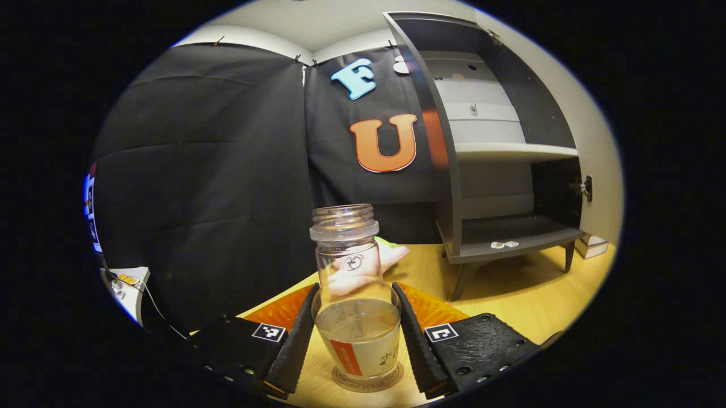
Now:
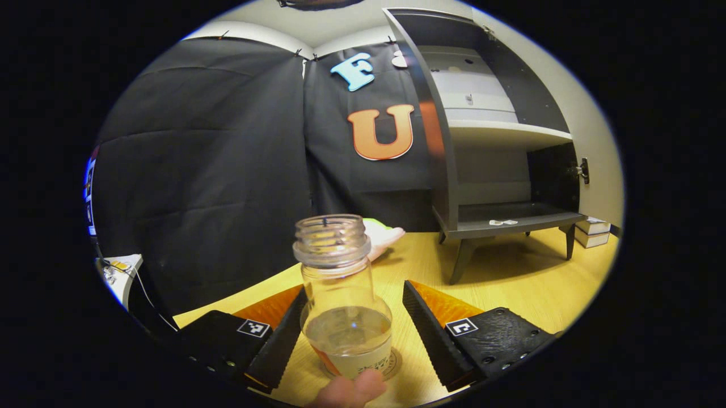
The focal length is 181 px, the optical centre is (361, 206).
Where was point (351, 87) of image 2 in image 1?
[353, 95]
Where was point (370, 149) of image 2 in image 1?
[373, 161]
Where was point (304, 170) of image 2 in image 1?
[308, 182]
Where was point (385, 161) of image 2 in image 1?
[389, 173]
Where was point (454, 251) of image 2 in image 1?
[457, 268]
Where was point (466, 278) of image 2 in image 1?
[467, 294]
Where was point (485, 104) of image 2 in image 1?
[489, 114]
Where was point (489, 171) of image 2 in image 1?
[492, 185]
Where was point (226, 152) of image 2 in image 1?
[228, 166]
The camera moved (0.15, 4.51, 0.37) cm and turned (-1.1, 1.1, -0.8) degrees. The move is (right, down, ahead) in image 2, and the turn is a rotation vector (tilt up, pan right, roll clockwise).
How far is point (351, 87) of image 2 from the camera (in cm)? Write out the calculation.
In image 1: (353, 95)
Lens distortion: too large to triangulate
Depth by eye ≈ 74.5 cm
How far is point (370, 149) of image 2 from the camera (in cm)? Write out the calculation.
In image 1: (373, 161)
Lens distortion: too large to triangulate
Depth by eye ≈ 72.2 cm
